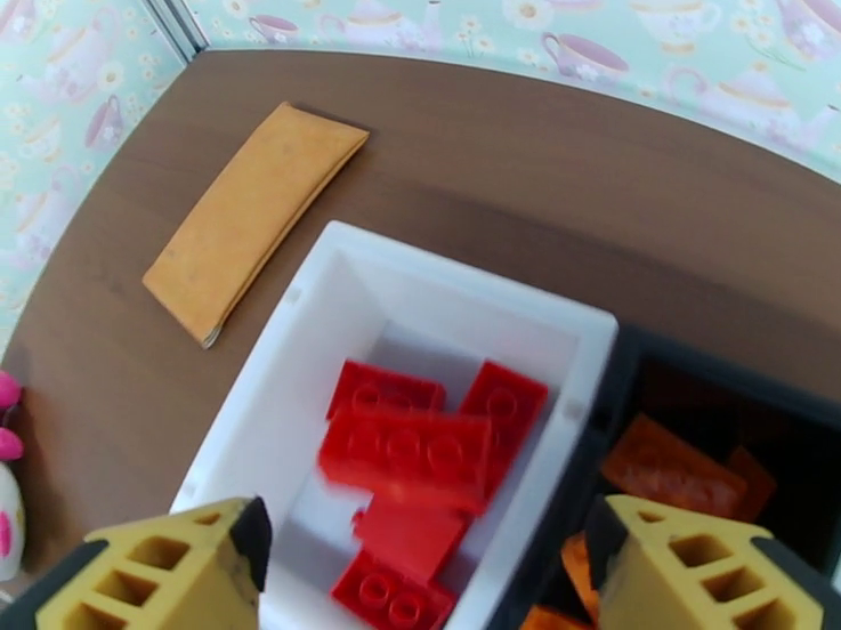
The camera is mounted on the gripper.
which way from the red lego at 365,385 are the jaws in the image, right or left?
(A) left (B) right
B

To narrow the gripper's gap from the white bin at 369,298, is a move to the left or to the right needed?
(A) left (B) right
A

